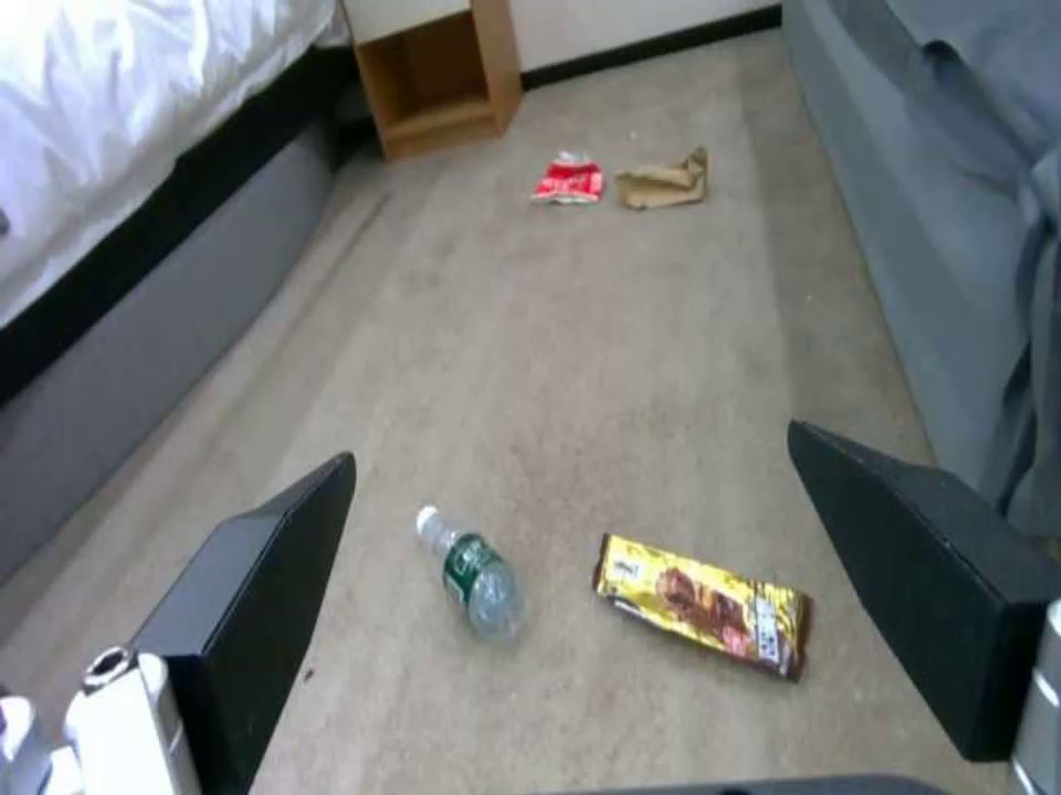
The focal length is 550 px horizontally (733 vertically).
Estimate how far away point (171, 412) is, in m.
1.07
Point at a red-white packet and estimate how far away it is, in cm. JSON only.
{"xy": [568, 181], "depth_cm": 122.7}
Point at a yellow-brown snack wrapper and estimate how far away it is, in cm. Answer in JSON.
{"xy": [703, 604], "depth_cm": 52.7}
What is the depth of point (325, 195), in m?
1.64
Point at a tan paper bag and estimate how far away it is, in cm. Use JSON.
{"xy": [664, 181], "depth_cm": 108.4}
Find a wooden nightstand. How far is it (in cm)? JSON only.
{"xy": [440, 78], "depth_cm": 187.8}
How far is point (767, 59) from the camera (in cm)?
146.7
